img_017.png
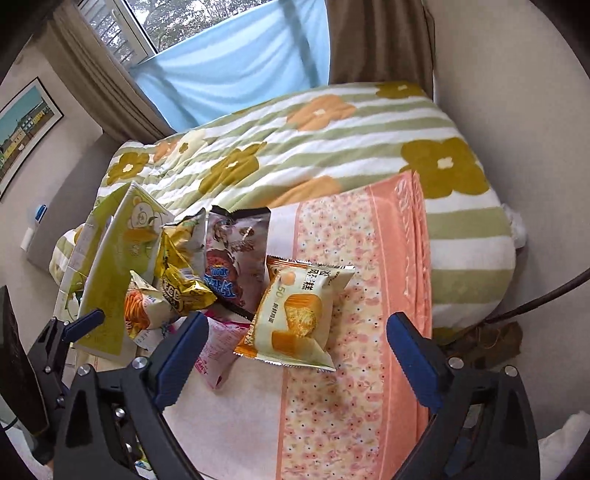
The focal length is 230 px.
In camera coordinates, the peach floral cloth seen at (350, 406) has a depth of 184 mm.
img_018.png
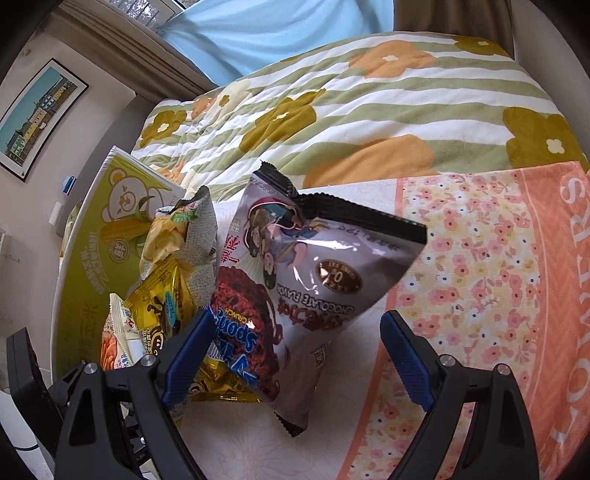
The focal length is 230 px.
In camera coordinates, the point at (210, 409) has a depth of 154 mm.
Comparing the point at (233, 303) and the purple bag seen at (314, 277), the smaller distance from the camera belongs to the purple bag seen at (314, 277).
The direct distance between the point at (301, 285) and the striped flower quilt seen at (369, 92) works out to 596 mm.
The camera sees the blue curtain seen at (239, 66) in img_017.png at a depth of 1014 mm.
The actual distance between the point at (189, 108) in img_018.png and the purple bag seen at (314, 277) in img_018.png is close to 1358 mm.
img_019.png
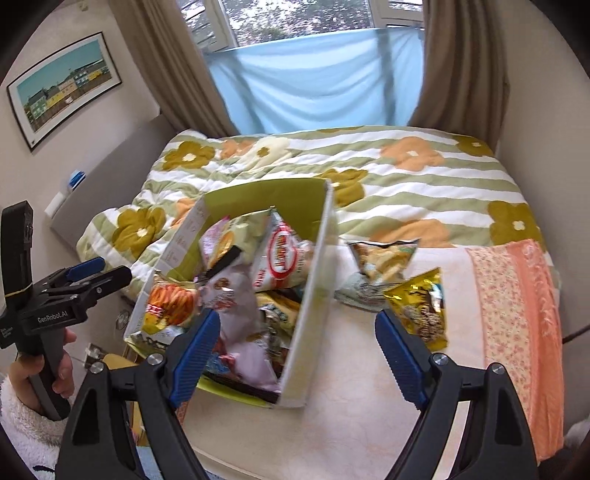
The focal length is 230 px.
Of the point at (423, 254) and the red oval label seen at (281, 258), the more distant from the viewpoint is the point at (423, 254).
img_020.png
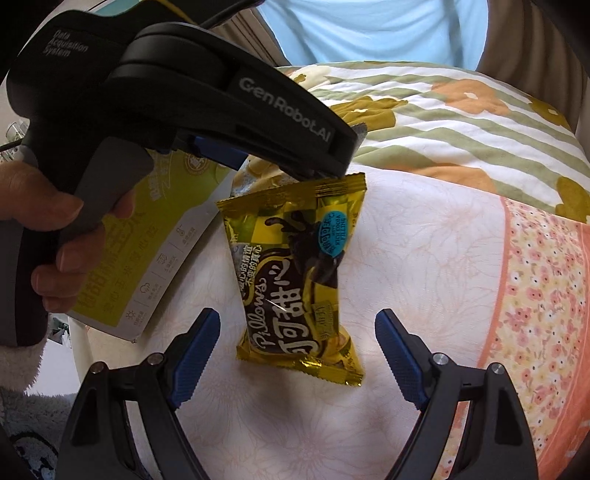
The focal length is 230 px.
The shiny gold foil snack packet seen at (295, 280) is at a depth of 104 mm.
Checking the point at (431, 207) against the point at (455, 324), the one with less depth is the point at (455, 324).
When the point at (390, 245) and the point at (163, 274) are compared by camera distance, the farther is the point at (163, 274).
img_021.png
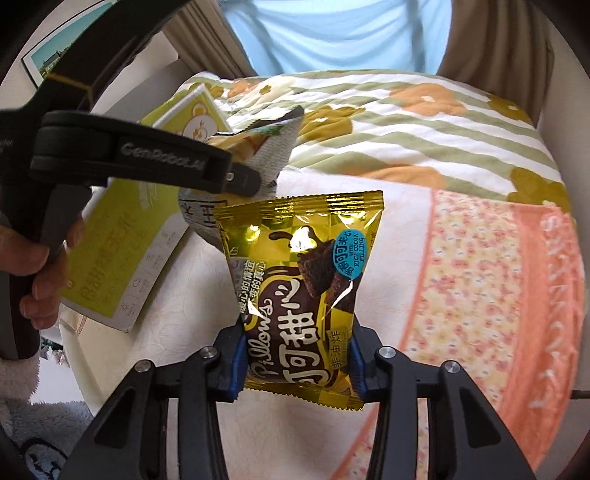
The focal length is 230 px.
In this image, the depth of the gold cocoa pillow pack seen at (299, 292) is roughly 89 mm.
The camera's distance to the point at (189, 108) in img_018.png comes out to 984 mm.
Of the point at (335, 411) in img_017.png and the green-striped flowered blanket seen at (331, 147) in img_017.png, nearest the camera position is the point at (335, 411) in img_017.png.
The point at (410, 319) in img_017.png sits 170 mm from the camera.
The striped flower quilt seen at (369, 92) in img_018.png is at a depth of 454 mm.
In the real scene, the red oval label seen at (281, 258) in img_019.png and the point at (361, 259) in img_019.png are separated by 116 mm, point to point.
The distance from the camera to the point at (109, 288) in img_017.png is 248 mm.
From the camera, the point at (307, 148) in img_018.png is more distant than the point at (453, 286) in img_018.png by 339 mm.
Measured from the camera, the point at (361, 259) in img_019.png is 313 mm away.
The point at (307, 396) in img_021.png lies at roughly 97 mm from the camera.
